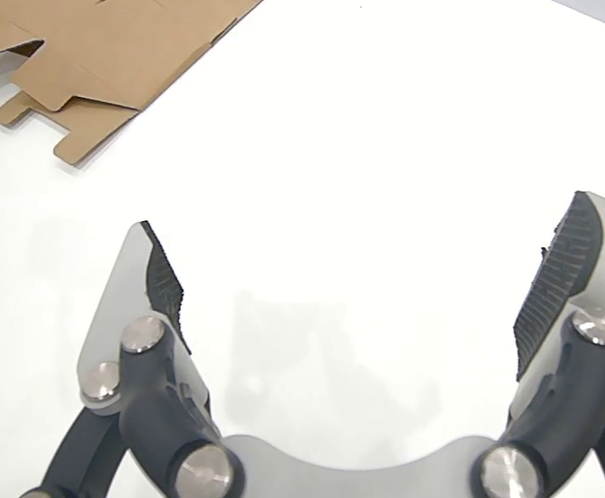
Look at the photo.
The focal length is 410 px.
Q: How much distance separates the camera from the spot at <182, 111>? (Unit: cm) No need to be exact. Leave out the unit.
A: 32
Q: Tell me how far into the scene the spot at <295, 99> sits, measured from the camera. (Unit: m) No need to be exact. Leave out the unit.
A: 0.33
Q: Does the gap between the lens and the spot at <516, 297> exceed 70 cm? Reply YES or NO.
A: NO
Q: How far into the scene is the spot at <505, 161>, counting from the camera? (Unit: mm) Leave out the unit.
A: 310
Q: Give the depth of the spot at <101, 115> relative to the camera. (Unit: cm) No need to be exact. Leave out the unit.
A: 31
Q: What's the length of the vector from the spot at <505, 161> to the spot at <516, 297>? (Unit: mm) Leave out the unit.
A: 109
